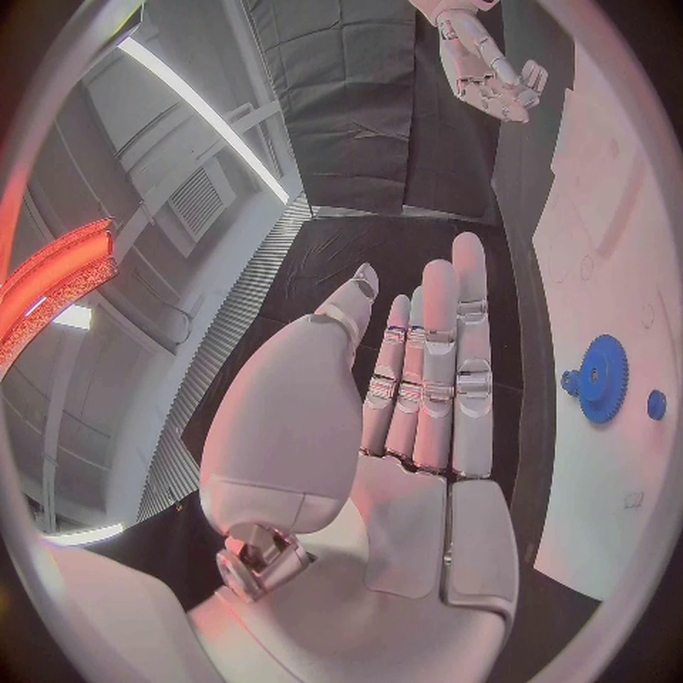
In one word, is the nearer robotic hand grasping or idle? Idle
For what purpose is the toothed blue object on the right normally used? It is a gear, which is normally used to transmit rotary motion between parts of a machine.
For this image, determine the depth of the point at x=359, y=199. No need to be exact. Around 1117 millimeters.
I'm trying to tell which is farther from the camera, the point at x=488, y=194 or the point at x=188, y=289. The point at x=188, y=289.
Find how much deeper the point at pixel x=242, y=299 is than the point at x=346, y=265 in this image. No need to be exact. Around 169 millimeters.
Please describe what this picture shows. A wrist-mounted view shows a pale robotic hand with its fingers extended, a second robotic hand at the top, and blue parts on a white surface to the right, with an industrial-looking ceiling at the left.
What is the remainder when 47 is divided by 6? The remainder is 5.
